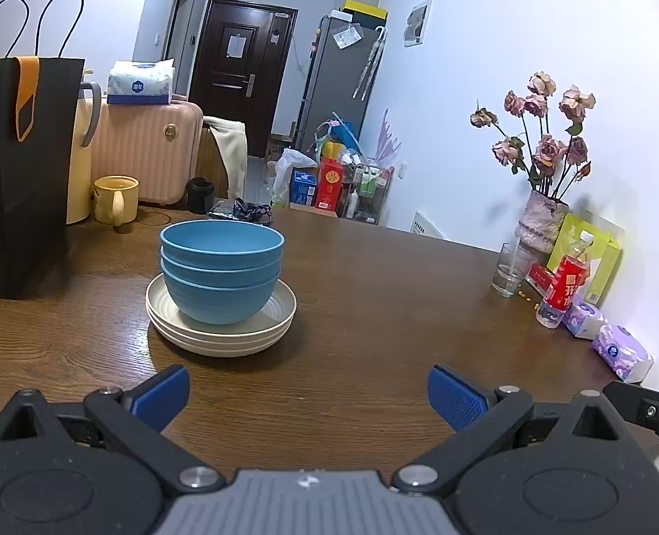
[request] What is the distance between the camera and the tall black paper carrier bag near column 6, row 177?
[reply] ~0.32 m.
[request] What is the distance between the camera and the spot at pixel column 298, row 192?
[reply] ~2.29 m.
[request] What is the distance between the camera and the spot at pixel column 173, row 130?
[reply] ~0.71 m.
